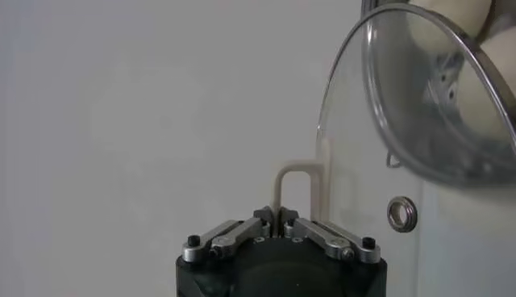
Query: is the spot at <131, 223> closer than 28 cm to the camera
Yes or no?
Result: no
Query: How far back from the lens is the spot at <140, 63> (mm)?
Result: Around 479 mm.
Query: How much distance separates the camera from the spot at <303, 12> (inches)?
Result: Approximately 18.8 in.
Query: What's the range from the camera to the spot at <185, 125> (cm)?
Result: I'd say 49.7 cm.
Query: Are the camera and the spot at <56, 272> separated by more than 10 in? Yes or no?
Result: yes
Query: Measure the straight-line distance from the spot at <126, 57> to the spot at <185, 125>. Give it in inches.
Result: Around 6.3 in, point to point.
